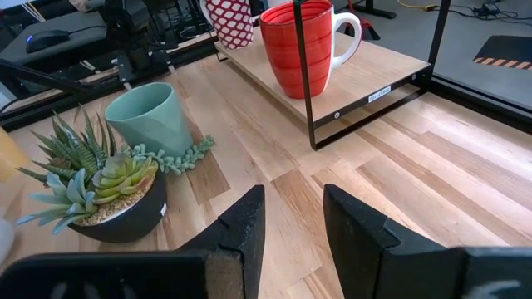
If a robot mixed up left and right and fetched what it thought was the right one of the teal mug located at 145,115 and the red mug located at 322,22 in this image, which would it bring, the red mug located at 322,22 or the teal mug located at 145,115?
the teal mug

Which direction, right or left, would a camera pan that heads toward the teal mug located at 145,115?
left

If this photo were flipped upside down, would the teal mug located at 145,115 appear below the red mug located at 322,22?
no

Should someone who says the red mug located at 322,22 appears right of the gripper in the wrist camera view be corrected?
no

